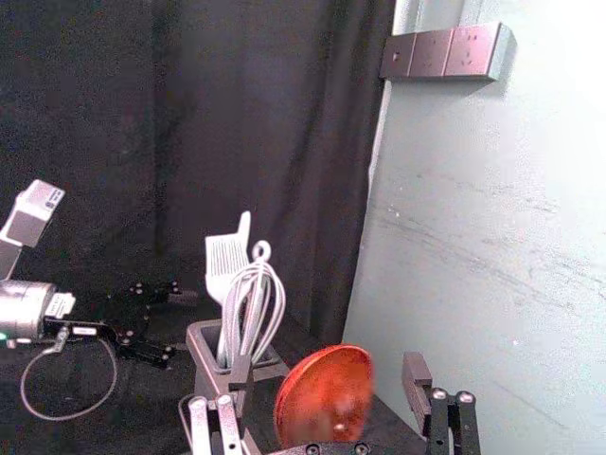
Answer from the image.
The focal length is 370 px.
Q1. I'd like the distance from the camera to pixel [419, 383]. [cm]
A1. roughly 13.8 centimetres

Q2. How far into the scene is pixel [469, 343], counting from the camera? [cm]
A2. roughly 73.0 centimetres

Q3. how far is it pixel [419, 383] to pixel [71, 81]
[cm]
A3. roughly 75.5 centimetres

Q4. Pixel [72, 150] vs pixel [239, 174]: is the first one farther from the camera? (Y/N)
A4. N

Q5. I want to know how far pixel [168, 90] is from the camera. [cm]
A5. roughly 72.7 centimetres

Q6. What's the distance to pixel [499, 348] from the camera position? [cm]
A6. roughly 67.9 centimetres

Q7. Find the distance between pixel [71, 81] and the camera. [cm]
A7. roughly 65.3 centimetres

